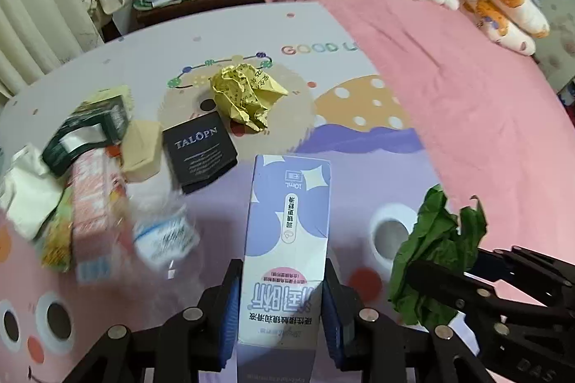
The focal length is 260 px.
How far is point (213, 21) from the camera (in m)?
0.317
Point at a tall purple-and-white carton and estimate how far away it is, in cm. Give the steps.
Pixel: (289, 203)
Opposite edges: (242, 273), (321, 281)
Span in the image = √((321 - 242)² + (281 - 273)²) = 79 px
Real span ≈ 3.2 cm
Distance = focal length × real span / span in the image = 260 × 3.2 / 79 = 10.5 cm
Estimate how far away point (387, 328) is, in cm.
6.6
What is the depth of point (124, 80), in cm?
26.8
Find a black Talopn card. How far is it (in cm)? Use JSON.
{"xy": [199, 147], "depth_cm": 22.7}
